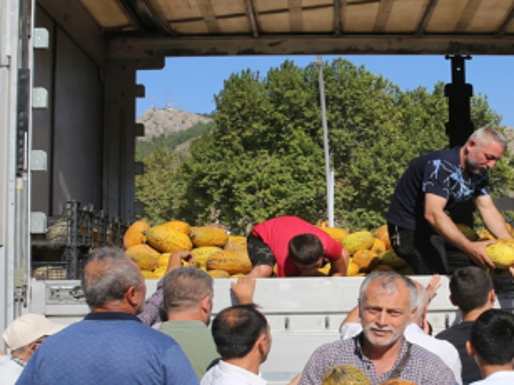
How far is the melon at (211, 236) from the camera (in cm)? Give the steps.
Edges: (189, 236), (228, 235)
True size ≈ 31.4 cm
Size in the image = sqrt((228 - 189)^2 + (236 - 235)^2) = 39 px
Focal length ≈ 820 px
Distance = focal length * true size / size in the image = 820 * 31.4 / 39 = 660.2 cm
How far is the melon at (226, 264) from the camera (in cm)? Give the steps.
Edges: (206, 267), (249, 259)
True size ≈ 32.5 cm
Size in the image = sqrt((249 - 206)^2 + (267 - 259)^2) = 44 px
Distance = focal length * true size / size in the image = 820 * 32.5 / 44 = 605.7 cm
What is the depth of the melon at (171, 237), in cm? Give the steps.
Edges: (145, 241), (188, 234)
True size ≈ 34.0 cm
Size in the image = sqrt((188 - 145)^2 + (241 - 234)^2) = 44 px
Distance = focal length * true size / size in the image = 820 * 34.0 / 44 = 633.6 cm
